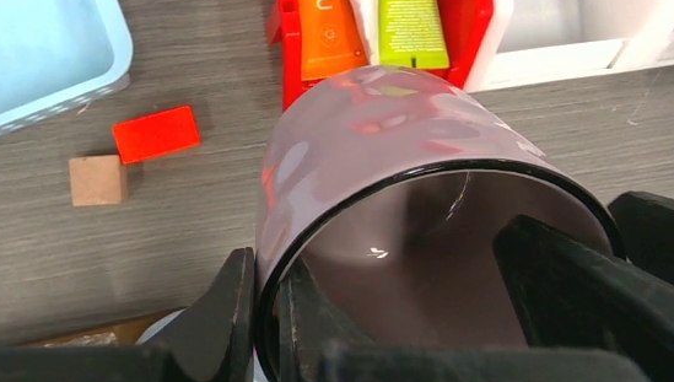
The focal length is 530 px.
Depth to the red block at pixel <156, 133>, please. 12.7 inches
Estimate the real-world distance between the surface at <205, 331> and the brown block at pixel <97, 179>. 10.2 inches
From this vantage point, how far off is the brown block at pixel <97, 179>? 12.3 inches
Estimate the depth separation of the surface at <178, 204> relative to the surface at <577, 243>. 9.0 inches
From this vantage point, how far off is the surface at <366, 43>? 12.3 inches
Tell which is farther away: the surface at <431, 193> or the surface at <117, 132>. the surface at <117, 132>
What's the depth of the surface at <123, 342> in this frame? 12.6 inches
